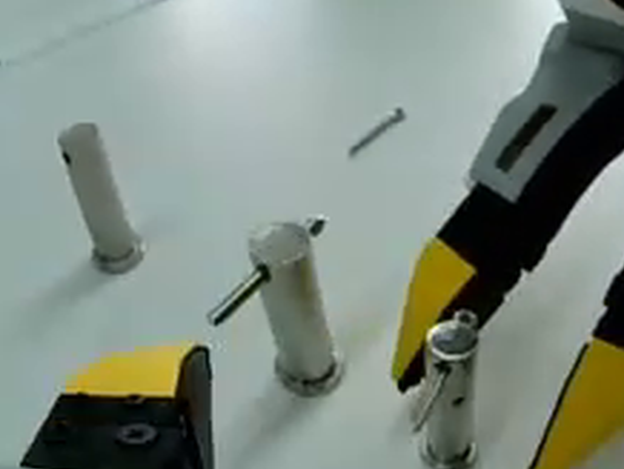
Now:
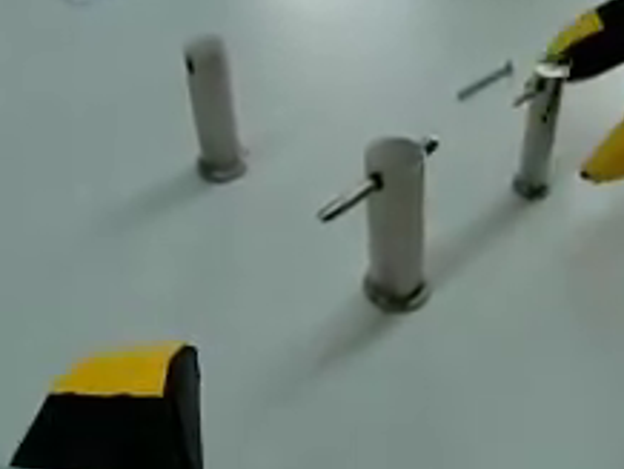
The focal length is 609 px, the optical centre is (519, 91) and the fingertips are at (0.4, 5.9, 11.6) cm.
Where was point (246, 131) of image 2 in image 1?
[136, 217]
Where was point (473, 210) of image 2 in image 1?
[379, 276]
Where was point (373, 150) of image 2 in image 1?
[257, 241]
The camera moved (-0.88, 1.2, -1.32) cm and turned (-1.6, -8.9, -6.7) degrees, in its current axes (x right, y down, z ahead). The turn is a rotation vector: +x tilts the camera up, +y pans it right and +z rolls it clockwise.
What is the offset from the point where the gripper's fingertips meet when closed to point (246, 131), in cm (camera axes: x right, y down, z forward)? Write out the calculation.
Match in image 1: (136, 217)
Lens distortion: too large to triangulate
Depth by eye ~ 29.1 cm
Right of the camera ~ -14.1 cm
Down from the camera ~ 2.1 cm
From the fingertips = (right, down, depth) - fingertips = (-14.1, 2.1, 29.1) - (0.4, 5.9, 11.6) = (-14.5, -3.8, 17.5) cm
Between the fingers? no
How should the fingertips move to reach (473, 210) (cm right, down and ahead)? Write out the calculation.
Match in image 1: (379, 276)
Lens distortion: too large to triangulate
Depth by eye ~ 26.6 cm
Right of the camera = (x - centre x) * depth / focal length = (473 - 519) * 26.6 / 609 = -2.0 cm
Down from the camera = (y - centre y) * depth / focal length = (210 - 91) * 26.6 / 609 = 5.2 cm
From the fingertips = (right, down, depth) - fingertips = (-2.0, 5.2, 26.6) - (0.4, 5.9, 11.6) = (-2.4, -0.7, 15.0) cm
Between the fingers? no
